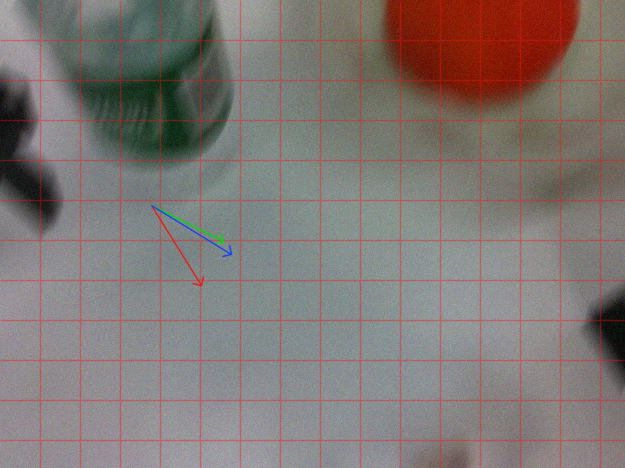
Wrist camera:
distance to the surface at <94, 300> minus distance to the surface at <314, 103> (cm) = -4.3
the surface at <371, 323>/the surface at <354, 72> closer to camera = surface at <371, 323>
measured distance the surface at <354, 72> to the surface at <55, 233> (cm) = 15.6
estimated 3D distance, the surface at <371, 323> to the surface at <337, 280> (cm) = 2.3
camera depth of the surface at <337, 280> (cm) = 24.6
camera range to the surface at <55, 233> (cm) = 25.1
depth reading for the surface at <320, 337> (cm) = 23.6
